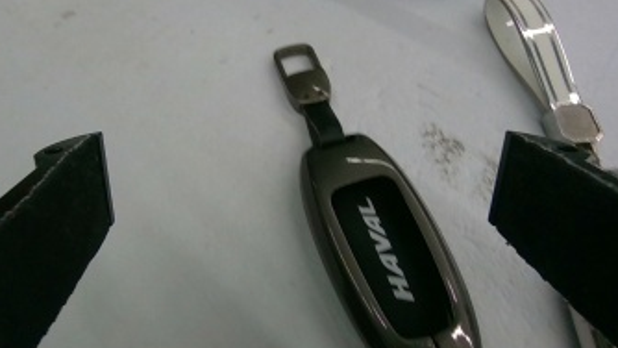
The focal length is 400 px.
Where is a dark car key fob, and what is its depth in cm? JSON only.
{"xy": [395, 274], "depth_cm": 12.8}
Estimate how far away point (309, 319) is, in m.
0.136
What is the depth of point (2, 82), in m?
0.212
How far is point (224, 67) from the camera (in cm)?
20.9
